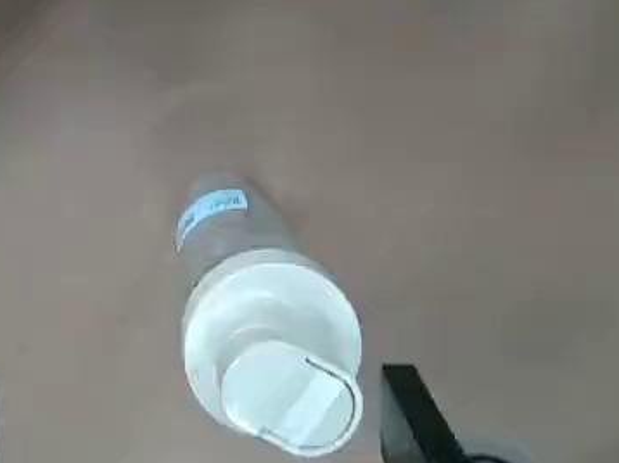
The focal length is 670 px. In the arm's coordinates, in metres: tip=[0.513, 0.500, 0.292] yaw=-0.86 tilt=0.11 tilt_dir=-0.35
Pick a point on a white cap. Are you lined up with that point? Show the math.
White cap: pixel (272, 372)
Where the gripper would land: (177, 194)
Offset right in the image ≈ 0.023 m
Offset up in the image ≈ -0.013 m
Image right, in the arm's axes = (cos(yaw), sin(yaw)) = (cos(-0.86), sin(-0.86)) = (0.652, -0.758)
Image up, in the arm's axes = (-sin(yaw), cos(yaw)) = (0.758, 0.652)
Move = offset right × image right + offset up × image up = 0.023 × (0.652, -0.758) + (-0.013) × (0.758, 0.652) = (0.005, -0.026) m
Goal = tip + move = (0.513, 0.500) + (0.005, -0.026) = (0.518, 0.474) m
Distance to move = √(0.005² + (-0.026)²) = 0.026 m
Lined up (within 0.02 m)? 0.026 ≥ 0.02, so no
